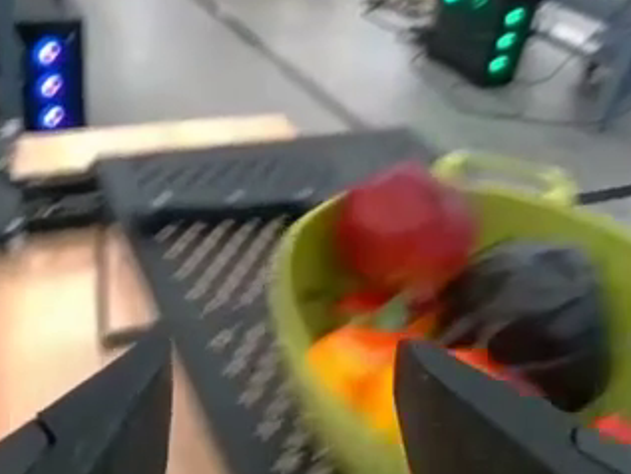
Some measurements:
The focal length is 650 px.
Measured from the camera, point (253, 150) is 0.408 metres away.
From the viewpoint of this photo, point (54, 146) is 0.677 metres away.
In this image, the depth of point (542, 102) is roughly 3.452 metres.
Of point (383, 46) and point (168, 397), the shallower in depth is point (168, 397).
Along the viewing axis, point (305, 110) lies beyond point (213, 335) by 2.691 metres.
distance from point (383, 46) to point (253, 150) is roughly 3.586 metres
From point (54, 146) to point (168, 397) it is 0.649 metres.
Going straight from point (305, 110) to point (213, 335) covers 2.759 metres.
